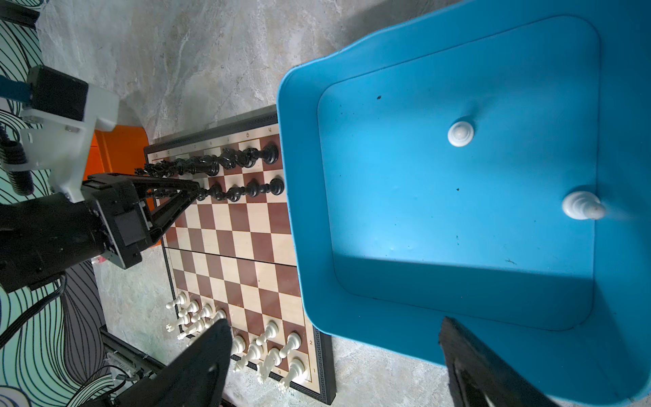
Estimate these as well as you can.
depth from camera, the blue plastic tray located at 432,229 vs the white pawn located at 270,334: closer
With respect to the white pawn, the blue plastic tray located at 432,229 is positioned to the right in the frame.
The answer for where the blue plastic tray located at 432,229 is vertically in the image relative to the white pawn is up.
